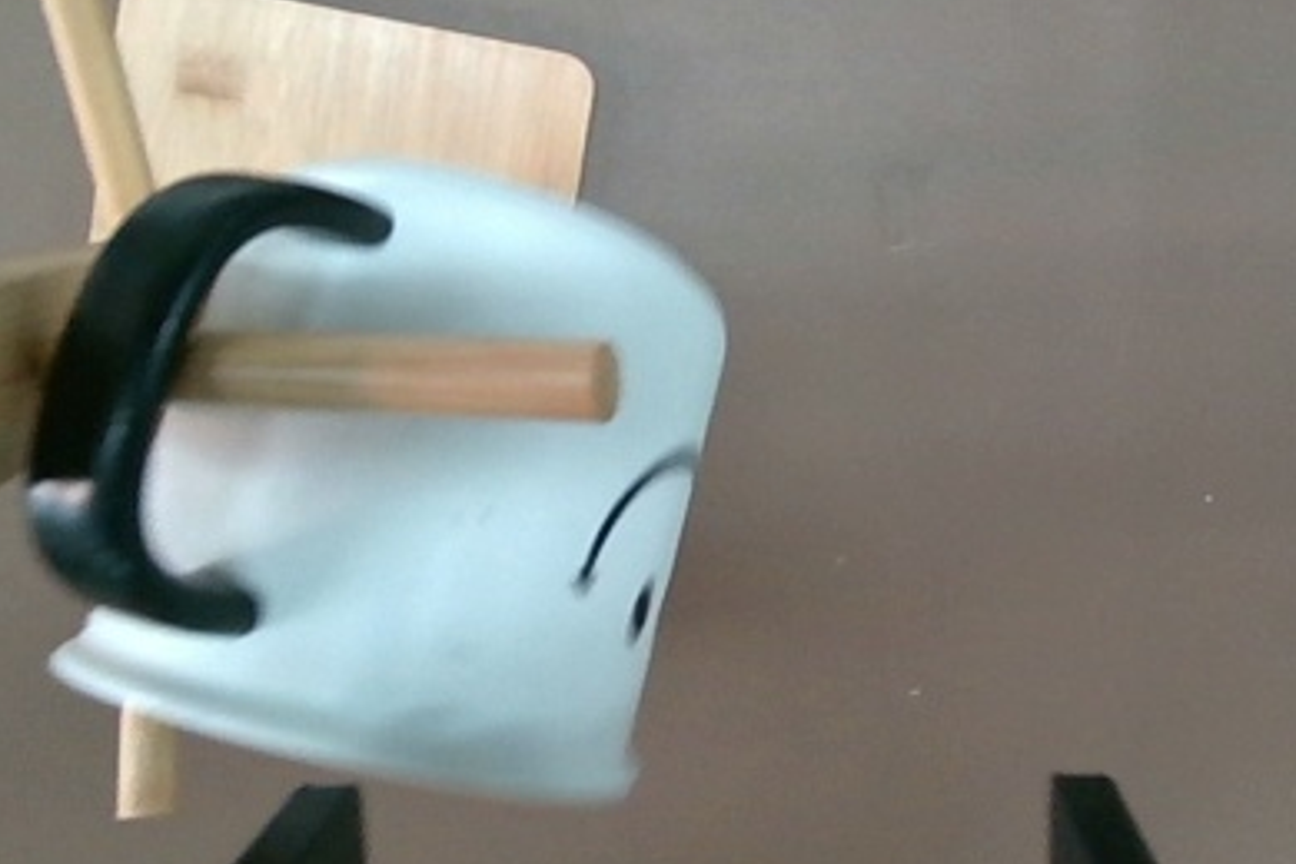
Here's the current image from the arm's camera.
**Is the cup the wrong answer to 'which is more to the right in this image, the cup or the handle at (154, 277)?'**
no

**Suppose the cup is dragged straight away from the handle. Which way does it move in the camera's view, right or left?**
right

